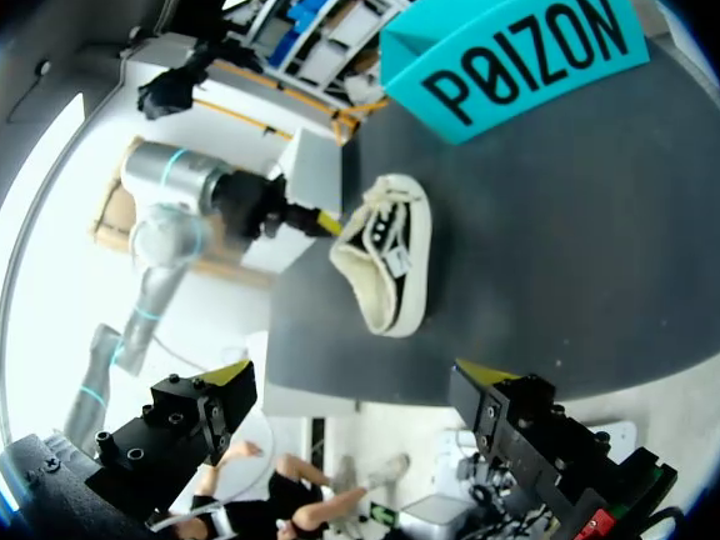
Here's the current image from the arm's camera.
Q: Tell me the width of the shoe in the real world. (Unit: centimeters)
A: 14.2
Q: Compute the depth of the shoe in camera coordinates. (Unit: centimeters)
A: 33.5
